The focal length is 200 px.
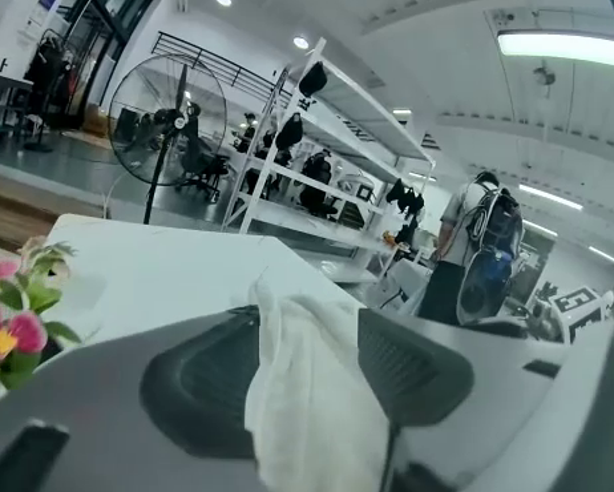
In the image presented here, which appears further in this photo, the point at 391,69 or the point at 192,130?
the point at 391,69

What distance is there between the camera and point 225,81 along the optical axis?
4.839 meters

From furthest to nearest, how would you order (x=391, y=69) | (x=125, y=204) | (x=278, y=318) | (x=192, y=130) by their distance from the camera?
1. (x=391, y=69)
2. (x=125, y=204)
3. (x=192, y=130)
4. (x=278, y=318)

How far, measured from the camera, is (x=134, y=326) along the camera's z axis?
8.85 inches

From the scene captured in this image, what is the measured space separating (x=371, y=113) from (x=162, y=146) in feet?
5.744

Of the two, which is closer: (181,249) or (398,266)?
(181,249)

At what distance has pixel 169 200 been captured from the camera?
184.9 centimetres

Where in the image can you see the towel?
(308,423)

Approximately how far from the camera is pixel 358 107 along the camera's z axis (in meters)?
1.553

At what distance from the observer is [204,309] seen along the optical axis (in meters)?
0.325

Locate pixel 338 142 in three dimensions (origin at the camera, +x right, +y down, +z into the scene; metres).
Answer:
(0.288, -0.935, 1.661)

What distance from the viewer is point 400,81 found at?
6.470ft

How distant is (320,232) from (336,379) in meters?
1.490

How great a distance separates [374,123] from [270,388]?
225.2 cm

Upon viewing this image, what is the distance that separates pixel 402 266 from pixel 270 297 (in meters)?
1.815

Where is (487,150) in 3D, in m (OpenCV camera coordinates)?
(3.387, -1.644, 2.711)

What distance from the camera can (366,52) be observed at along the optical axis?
1.619 meters

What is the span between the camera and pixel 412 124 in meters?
2.413
